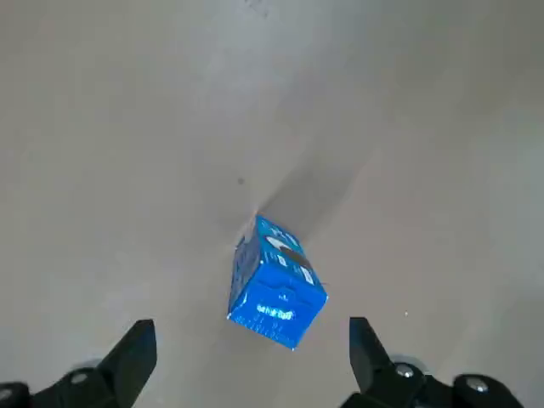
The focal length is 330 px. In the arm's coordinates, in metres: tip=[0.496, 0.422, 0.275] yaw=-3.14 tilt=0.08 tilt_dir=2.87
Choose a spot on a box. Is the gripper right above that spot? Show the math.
Box: pixel (278, 295)
Going straight down, the gripper lands at: (251, 244)
Error right in the picture ~ 0.019 m
Error up in the picture ~ -0.026 m
Picture right, in the arm's axes = (cos(yaw), sin(yaw)) = (cos(-3.14), sin(-3.14)) = (-1.000, -0.002)
Picture up, in the arm's axes = (-sin(yaw), cos(yaw)) = (0.002, -1.000)
Move = error right * picture right + error up * picture up = 0.019 * (-1.000, -0.002) + (-0.026) * (0.002, -1.000) = (-0.019, 0.026) m
Target = tip + move = (0.496, 0.422) + (-0.019, 0.026) = (0.477, 0.448) m
Distance to move = sqrt((-0.019)**2 + 0.026**2) = 0.032 m
Lined up (within 0.02 m)? 0.032 >= 0.02, so no
